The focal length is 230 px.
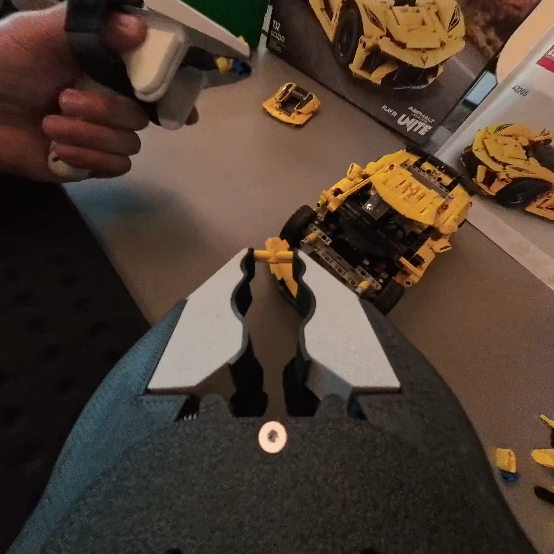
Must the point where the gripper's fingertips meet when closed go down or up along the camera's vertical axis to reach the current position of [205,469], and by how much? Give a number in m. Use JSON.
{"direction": "down", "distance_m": 0.052}

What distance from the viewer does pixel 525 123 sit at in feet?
0.903

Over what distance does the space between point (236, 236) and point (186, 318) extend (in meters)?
0.160

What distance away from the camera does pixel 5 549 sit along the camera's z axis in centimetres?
9.9

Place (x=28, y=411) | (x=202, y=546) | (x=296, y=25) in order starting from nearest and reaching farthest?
(x=202, y=546) → (x=28, y=411) → (x=296, y=25)

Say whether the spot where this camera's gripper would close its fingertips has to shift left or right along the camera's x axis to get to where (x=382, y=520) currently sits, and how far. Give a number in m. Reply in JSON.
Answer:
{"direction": "right", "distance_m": 0.019}

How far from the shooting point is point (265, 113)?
0.364 meters

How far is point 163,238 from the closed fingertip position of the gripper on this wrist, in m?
0.122

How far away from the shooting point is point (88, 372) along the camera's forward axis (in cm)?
13.6

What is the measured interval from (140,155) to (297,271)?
247 mm

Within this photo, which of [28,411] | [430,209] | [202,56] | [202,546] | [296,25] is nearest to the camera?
[202,546]

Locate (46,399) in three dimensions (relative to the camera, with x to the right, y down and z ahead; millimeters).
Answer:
(-124, 66, 125)

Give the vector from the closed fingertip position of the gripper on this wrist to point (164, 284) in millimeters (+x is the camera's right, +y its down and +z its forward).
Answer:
(-93, 21, 41)

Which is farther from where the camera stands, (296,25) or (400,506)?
(296,25)

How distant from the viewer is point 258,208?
26.1 centimetres

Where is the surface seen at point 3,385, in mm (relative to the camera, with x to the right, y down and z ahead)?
(-146, 58, 124)

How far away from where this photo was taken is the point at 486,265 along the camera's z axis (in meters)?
0.306

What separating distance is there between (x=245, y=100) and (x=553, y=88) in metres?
0.378

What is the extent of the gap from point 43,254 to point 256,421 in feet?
0.657

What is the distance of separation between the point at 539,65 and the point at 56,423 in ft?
1.720

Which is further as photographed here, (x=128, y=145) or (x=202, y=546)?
(x=128, y=145)

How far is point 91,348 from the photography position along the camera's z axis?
0.142 m

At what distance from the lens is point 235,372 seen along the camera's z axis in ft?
0.230

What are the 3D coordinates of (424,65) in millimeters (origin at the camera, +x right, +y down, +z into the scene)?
(232, -332, 365)

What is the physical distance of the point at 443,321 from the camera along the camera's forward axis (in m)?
0.242

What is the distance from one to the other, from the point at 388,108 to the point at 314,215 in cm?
36.1

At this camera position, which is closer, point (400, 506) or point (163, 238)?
point (400, 506)
